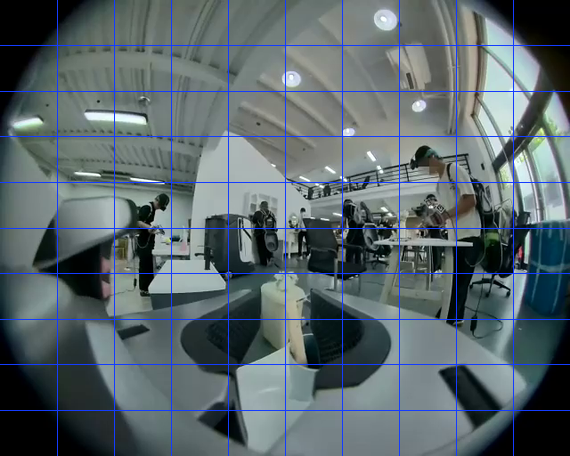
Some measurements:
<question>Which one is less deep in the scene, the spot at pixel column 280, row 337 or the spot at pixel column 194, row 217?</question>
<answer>The spot at pixel column 280, row 337</answer>
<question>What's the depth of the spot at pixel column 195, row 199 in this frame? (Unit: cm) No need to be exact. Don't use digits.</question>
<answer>Two hundred eleven centimetres</answer>
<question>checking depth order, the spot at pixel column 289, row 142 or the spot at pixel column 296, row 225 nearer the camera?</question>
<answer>The spot at pixel column 296, row 225</answer>
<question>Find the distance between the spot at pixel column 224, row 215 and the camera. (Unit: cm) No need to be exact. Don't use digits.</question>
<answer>One hundred ninety-seven centimetres</answer>
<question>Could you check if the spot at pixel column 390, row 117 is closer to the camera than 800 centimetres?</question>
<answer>Yes</answer>
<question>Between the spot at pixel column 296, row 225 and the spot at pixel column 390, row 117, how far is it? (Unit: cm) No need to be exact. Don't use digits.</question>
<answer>Five hundred seventy centimetres</answer>
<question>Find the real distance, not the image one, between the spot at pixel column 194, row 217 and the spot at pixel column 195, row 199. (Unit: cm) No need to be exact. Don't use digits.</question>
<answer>Thirty-four centimetres</answer>
